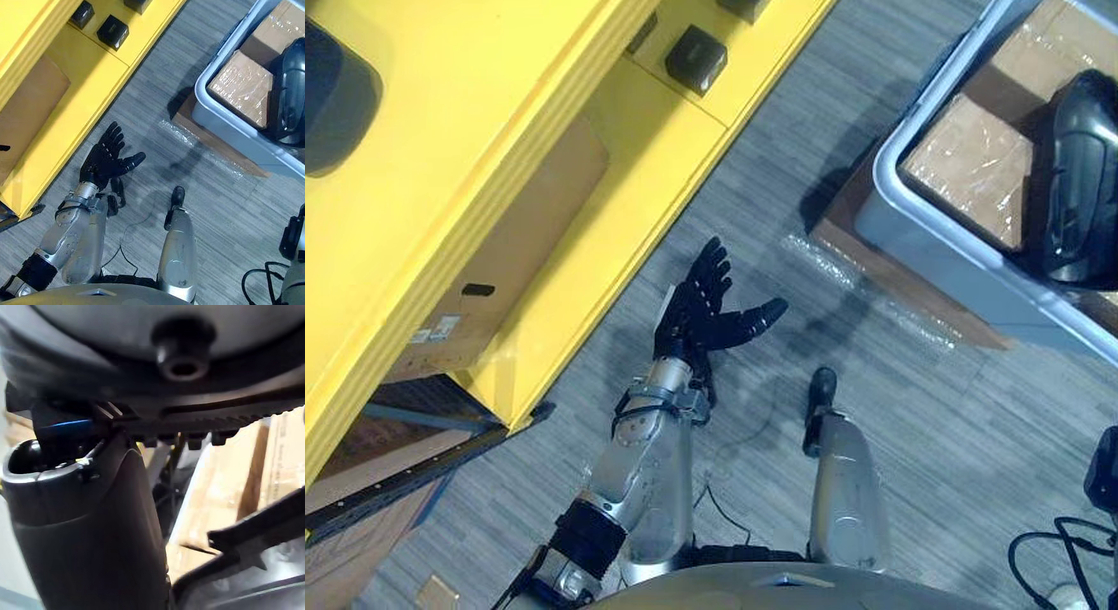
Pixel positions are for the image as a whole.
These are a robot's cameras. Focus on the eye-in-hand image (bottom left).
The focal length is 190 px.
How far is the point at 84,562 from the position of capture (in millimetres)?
62

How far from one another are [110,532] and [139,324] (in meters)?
0.059

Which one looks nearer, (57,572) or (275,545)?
(57,572)

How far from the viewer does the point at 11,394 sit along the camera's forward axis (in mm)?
67

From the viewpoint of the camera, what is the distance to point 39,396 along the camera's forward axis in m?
0.063

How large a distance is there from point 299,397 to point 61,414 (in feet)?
0.252

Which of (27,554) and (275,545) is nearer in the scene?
(27,554)

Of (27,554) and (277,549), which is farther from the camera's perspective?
(277,549)

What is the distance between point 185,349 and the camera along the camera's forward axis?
4.6cm

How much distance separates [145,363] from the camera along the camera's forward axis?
5.2 centimetres

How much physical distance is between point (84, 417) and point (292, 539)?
14.6 centimetres

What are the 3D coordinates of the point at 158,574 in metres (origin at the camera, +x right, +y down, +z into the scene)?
(0.003, 0.051, 0.083)

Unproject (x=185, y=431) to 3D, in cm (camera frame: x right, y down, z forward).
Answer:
(1.4, -1.1, 7.9)

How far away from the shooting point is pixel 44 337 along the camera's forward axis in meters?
0.048

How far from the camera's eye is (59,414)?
0.063 meters

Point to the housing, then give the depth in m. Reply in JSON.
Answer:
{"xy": [286, 565], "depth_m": 0.118}

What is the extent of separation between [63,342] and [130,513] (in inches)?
2.13

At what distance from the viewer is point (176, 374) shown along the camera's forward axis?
51 millimetres
